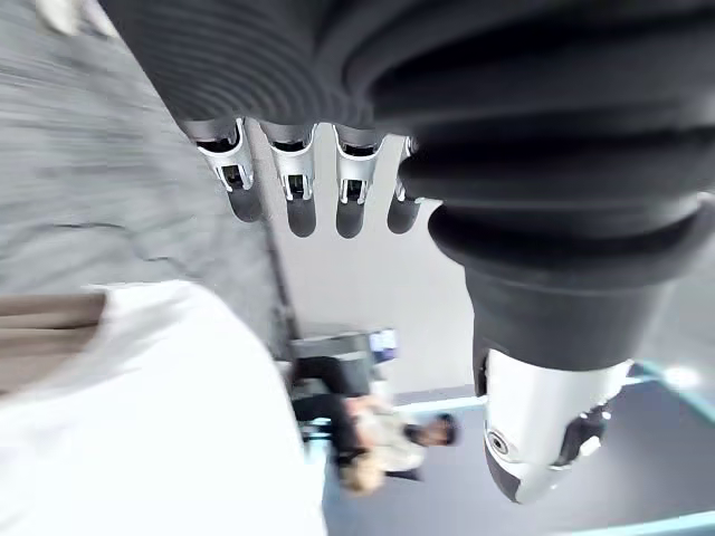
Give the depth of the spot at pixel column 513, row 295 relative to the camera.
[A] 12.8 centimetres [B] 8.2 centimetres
[B]
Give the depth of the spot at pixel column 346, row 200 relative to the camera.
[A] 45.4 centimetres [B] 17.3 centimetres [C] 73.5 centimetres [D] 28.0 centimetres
[B]
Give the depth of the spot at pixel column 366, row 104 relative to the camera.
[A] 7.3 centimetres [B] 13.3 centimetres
[A]
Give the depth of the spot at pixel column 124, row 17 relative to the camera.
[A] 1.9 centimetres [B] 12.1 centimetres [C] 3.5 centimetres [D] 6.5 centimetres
[D]
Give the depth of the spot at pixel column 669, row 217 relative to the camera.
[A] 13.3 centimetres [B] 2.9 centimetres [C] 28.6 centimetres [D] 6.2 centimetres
[D]
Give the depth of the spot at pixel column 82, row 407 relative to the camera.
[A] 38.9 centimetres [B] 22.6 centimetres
[B]
